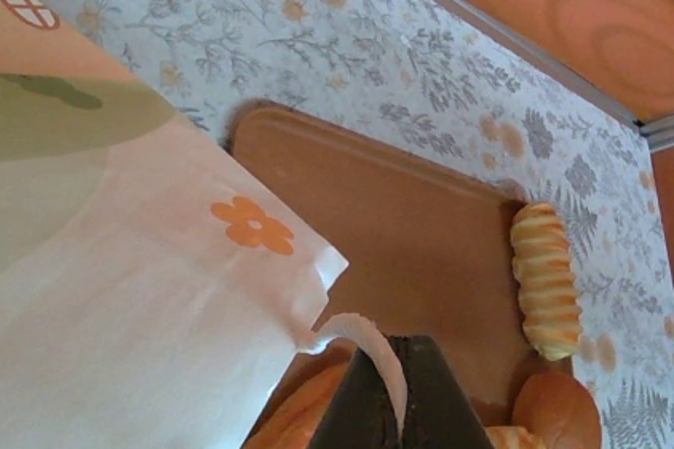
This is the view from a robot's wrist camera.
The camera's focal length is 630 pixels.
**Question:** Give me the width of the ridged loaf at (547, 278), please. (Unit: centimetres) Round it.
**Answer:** 5 cm

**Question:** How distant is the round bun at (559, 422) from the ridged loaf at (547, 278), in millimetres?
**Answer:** 123 mm

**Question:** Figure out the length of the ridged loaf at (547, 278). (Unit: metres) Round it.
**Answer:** 0.15 m

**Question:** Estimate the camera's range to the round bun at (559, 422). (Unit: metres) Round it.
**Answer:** 0.50 m

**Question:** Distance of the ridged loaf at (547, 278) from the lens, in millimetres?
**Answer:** 569 mm

